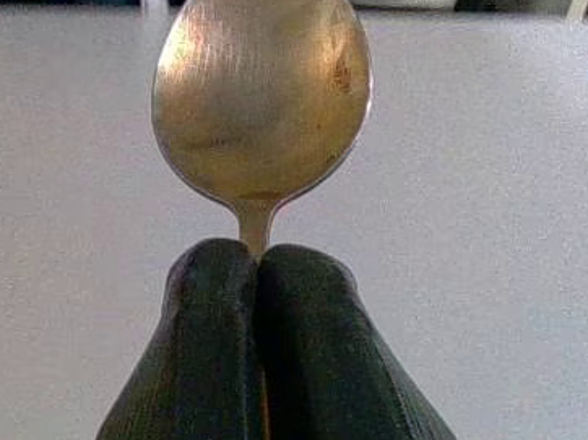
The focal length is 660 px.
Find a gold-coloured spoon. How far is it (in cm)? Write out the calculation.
Location: (262, 98)
Edge pixels: (178, 12), (343, 159)
Span in pixels = √((343 - 178)² + (159 - 12)²) = 221 px
Actual span ≈ 4.6 cm
Distance = focal length × actual span / span in pixels = 660 × 4.6 / 221 = 13.7 cm
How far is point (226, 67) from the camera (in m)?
0.134
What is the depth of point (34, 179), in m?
0.391
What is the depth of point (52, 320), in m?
0.297
